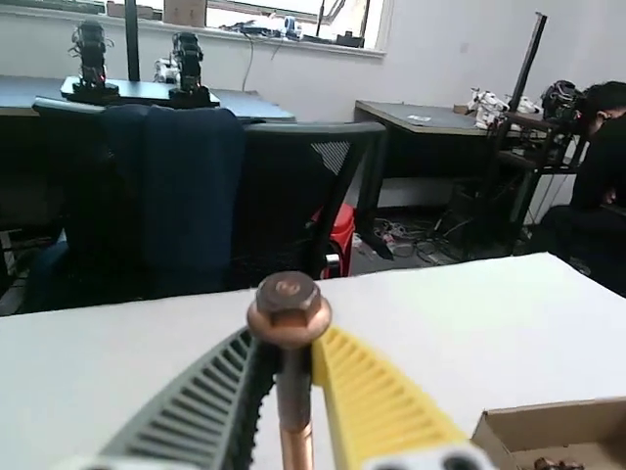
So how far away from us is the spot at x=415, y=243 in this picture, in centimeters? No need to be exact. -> 248 cm
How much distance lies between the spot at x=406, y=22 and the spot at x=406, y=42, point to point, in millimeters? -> 105 mm
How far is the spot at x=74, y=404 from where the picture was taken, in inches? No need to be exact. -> 17 in
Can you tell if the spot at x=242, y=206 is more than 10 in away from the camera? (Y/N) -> Y
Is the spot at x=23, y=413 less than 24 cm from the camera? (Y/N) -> N
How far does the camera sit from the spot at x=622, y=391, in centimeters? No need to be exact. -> 54 cm
